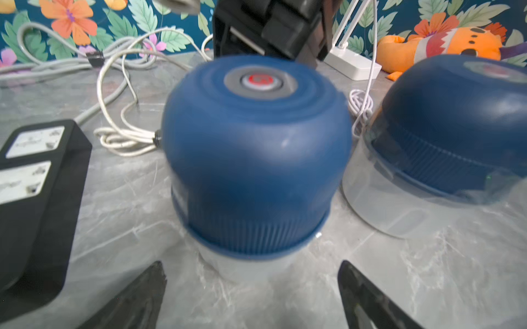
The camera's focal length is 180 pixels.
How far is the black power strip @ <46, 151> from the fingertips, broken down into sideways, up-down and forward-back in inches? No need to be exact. left: 7 / up: 1 / forward: 3
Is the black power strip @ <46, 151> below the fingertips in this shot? no
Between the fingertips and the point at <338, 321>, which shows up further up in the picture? the fingertips
